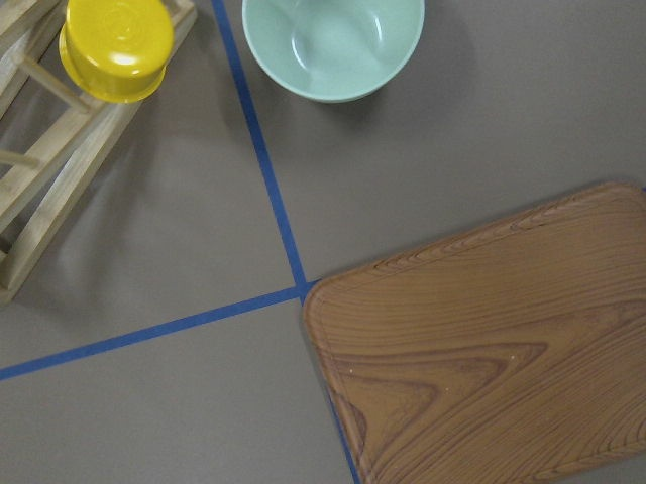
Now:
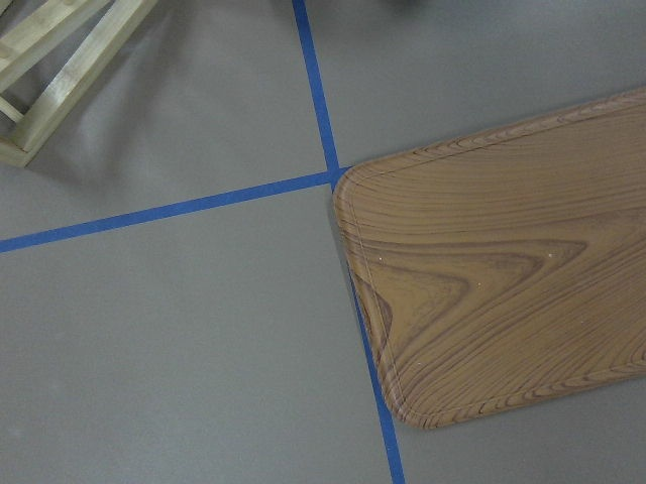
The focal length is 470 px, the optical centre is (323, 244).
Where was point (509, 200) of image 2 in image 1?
[469, 307]
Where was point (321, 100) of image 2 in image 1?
[285, 219]
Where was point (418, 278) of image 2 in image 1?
[388, 387]
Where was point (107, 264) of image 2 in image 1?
[95, 388]
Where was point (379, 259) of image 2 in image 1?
[350, 371]
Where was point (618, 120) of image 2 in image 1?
[569, 223]
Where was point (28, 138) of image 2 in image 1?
[11, 277]
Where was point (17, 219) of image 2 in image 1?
[8, 350]
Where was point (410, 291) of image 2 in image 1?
[381, 400]
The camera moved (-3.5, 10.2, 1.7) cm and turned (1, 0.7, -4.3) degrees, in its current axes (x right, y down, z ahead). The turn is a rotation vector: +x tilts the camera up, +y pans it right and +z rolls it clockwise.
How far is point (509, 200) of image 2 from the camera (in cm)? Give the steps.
In image 1: (469, 307)
Lens distortion: small
Corrected for the turn = (469, 307) rotated by (-1, -0.7, 4.3) degrees = (458, 326)
Parallax in y = 326 - 200 = 126 px
Pixels from centre = 326 - 244 = 82 px
Depth = (focal length * move down - pixels from centre * move ahead) / parallax = (470 * 10.2 - 82 * 1.7) / 126 = (4794 - 139.4) / 126 = 4654.6 / 126 = 36.9 cm
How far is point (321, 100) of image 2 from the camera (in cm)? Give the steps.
In image 1: (285, 219)
Lens distortion: small
Corrected for the turn = (285, 219) rotated by (-1, -0.7, 4.3) degrees = (281, 224)
Parallax in y = 224 - 100 = 124 px
Pixels from centre = 224 - 244 = -20 px
Depth = (focal length * move down - pixels from centre * move ahead) / parallax = (470 * 10.2 - (-20) * 1.7) / 124 = (4794 - (-34)) / 124 = 4828 / 124 = 38.9 cm
